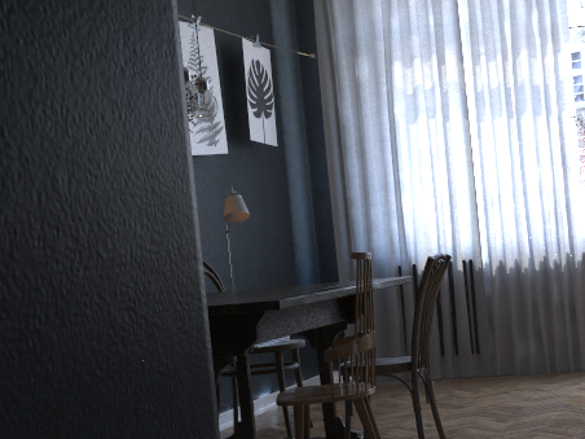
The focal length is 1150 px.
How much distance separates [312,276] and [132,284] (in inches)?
235

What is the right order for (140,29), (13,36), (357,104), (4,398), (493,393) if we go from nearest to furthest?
(4,398) < (13,36) < (140,29) < (493,393) < (357,104)

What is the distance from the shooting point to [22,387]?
1343 mm

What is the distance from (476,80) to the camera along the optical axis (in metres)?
7.05

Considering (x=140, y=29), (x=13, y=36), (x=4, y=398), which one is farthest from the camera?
(x=140, y=29)

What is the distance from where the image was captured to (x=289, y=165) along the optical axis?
24.1 ft

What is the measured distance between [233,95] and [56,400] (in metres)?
5.31

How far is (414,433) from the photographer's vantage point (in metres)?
5.18

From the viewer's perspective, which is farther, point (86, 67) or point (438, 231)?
point (438, 231)

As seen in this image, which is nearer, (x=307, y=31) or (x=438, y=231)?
(x=438, y=231)

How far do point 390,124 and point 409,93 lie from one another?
0.23 metres

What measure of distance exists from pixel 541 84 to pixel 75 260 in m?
5.82

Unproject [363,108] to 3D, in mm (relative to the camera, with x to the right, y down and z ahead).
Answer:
(454, -707, 7390)

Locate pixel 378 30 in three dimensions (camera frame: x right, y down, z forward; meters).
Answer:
(0.55, -1.19, 7.36)

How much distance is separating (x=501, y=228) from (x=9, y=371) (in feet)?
19.4

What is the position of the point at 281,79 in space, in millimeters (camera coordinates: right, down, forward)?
(-60, -874, 7378)

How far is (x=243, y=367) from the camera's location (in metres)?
5.13

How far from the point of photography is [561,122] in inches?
270

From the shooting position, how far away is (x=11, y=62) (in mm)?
1399

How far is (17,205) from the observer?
1.38 meters

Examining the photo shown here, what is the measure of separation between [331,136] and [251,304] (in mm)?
3923

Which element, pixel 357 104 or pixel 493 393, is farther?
pixel 357 104

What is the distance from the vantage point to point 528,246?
22.9 feet
